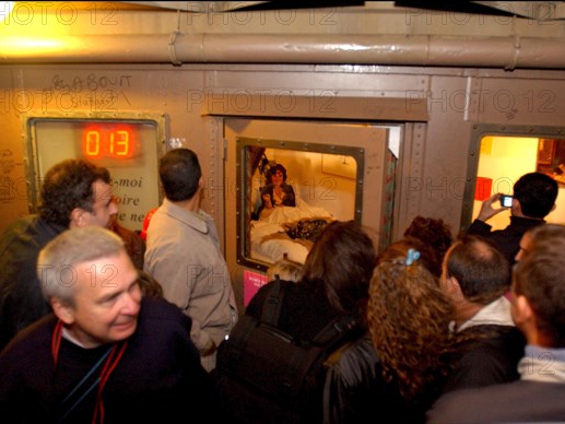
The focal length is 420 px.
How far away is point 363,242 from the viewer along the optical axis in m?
2.06

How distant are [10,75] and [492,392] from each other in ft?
13.2

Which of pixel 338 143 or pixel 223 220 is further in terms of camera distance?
pixel 223 220

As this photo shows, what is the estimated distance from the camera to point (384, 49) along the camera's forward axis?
8.68 ft

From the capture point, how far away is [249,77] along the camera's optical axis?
3106 millimetres

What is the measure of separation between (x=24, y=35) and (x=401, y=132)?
2.87 meters

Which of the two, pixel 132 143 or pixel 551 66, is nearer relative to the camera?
pixel 551 66

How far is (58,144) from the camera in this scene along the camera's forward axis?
364 centimetres

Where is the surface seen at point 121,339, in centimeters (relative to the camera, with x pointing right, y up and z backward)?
(-60, -48, -159)

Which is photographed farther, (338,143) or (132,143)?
(132,143)

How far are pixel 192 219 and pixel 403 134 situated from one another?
1.60 meters

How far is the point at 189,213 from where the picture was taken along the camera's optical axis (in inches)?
102

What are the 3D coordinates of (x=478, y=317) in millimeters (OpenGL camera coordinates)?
(828, -446, -1749)

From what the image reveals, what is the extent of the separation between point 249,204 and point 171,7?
1521 mm

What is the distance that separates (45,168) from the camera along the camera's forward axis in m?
3.65

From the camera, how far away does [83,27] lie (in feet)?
10.6

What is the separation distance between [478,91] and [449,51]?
1.27ft

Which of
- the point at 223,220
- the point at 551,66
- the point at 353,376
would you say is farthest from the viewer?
the point at 223,220

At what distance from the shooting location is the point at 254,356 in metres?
1.85

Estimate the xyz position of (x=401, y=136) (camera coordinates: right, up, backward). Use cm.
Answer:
(86, 55, -301)

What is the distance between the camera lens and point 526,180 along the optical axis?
2.59 m

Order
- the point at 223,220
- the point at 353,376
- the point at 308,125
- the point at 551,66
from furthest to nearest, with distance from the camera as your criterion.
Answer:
the point at 223,220 → the point at 308,125 → the point at 551,66 → the point at 353,376

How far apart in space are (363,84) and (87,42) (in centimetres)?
200
